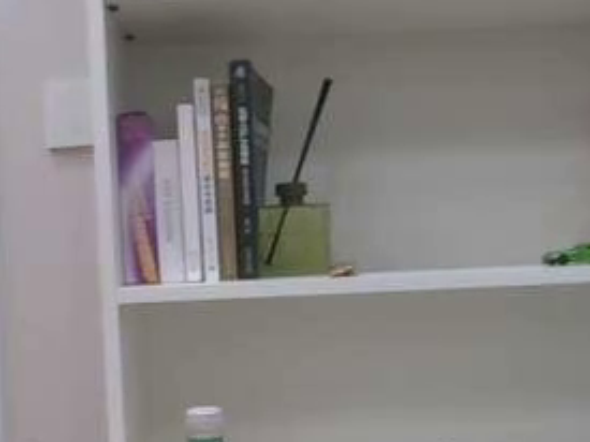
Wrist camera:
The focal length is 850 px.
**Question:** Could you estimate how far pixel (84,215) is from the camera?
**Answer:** About 115.4 cm from the camera.

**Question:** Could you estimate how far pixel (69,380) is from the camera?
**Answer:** About 115.2 cm from the camera.

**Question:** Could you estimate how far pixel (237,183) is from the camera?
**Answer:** About 99.1 cm from the camera.

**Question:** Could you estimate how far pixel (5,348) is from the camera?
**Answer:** About 114.7 cm from the camera.

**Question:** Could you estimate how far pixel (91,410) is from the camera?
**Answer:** About 115.0 cm from the camera.

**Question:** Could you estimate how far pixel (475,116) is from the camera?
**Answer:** About 120.2 cm from the camera.

